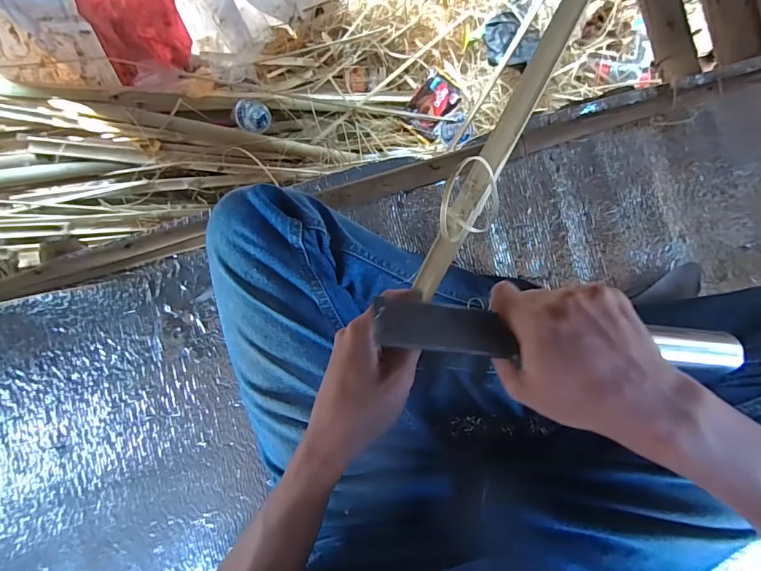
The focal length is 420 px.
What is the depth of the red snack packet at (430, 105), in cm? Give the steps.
Edges: (450, 79), (415, 129)
True span: about 14.1 cm
Span in pixels = sqrt((450 - 415)^2 + (129 - 79)^2) = 61 px
Distance from the camera = focal length * true span / span in pixels = 420 * 14.1 / 61 = 97.1 cm
